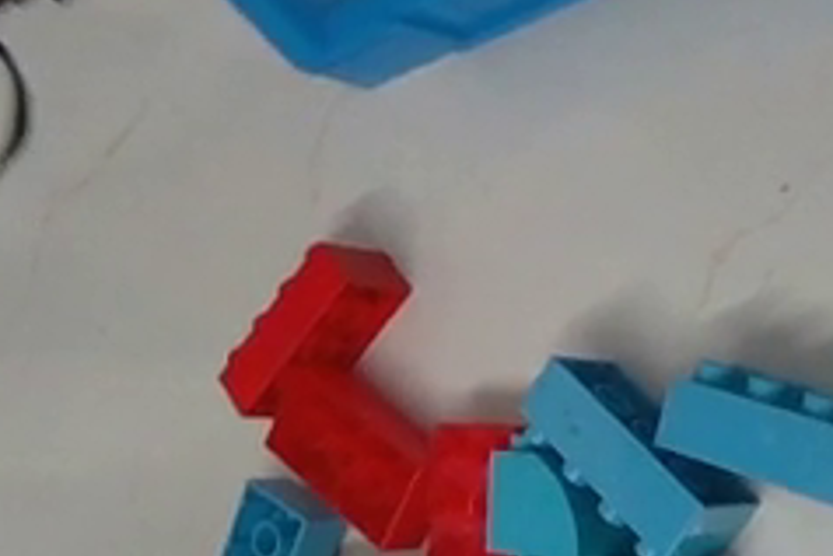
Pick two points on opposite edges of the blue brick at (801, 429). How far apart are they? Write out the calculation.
Real size ≈ 2.4 cm
Edges: (785, 489), (812, 394)
Size in the image = √((812 - 785)² + (489 - 394)²) = 99 px
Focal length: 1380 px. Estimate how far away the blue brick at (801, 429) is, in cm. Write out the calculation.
Distance = focal length × real size / size in the image = 1380 × 2.4 / 99 = 33.5 cm
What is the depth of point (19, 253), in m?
0.586
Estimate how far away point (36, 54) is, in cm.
59.0
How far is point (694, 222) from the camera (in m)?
0.396
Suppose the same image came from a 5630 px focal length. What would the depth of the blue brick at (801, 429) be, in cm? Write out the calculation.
Distance = focal length × real size / size in the image = 5630 × 2.4 / 99 = 136.5 cm
